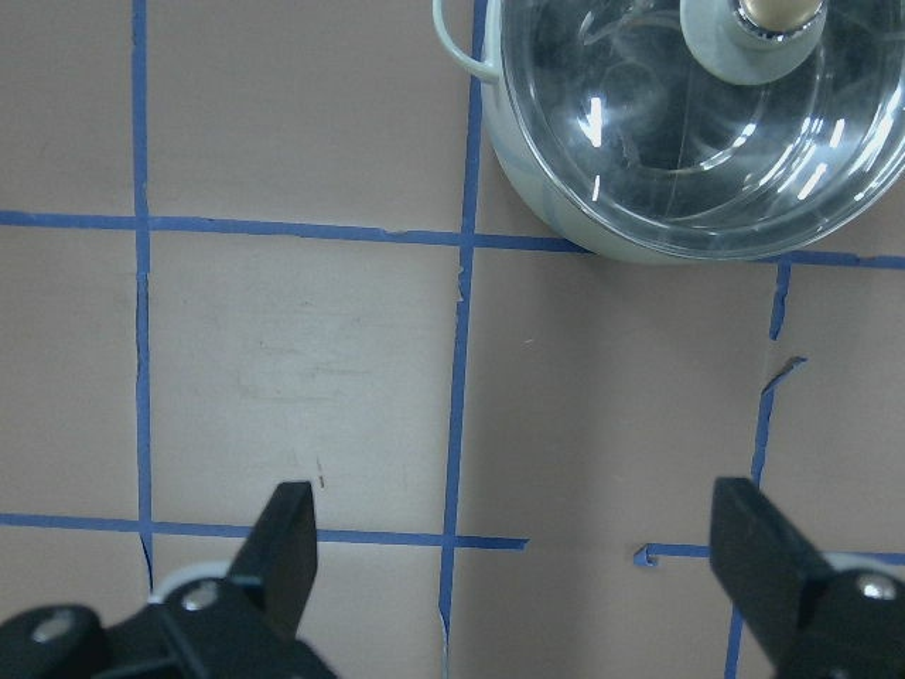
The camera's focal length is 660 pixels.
sideways and up-down TCP shift to the pot at (637, 248): Right by 8.0 cm / up by 4.4 cm
the pot at (637, 248) depth from viewpoint: 36.8 cm
